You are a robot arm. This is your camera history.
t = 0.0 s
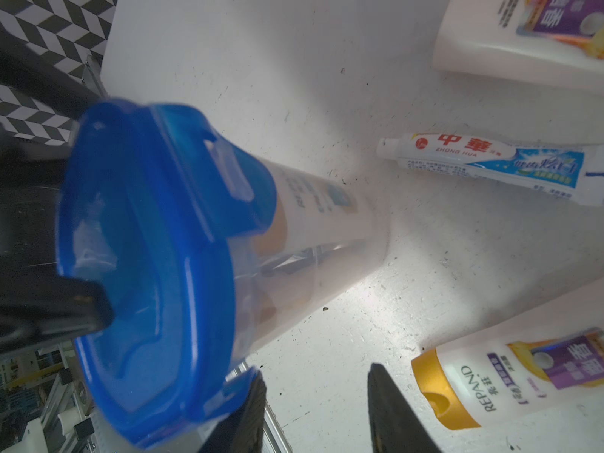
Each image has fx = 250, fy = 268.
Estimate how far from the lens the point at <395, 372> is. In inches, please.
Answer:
6.7 inches.
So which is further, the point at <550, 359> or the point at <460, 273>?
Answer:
The point at <460, 273>.
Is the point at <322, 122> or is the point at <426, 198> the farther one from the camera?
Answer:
The point at <322, 122>.
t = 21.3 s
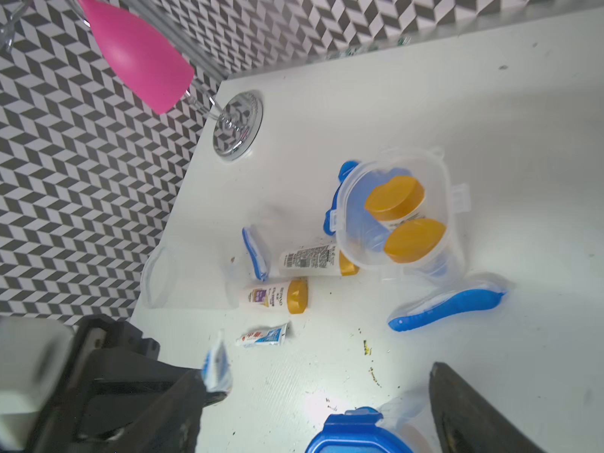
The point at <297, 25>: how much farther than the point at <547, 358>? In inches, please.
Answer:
9.8 inches.
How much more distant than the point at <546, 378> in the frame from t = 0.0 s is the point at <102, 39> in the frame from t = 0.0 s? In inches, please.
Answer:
12.2 inches.
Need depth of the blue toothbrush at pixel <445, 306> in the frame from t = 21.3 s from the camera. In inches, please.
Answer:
9.5 inches.
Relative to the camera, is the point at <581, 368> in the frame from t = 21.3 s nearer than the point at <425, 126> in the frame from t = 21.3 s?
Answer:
Yes.
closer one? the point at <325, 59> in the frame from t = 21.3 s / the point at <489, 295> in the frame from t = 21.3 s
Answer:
The point at <489, 295> in the frame from t = 21.3 s.
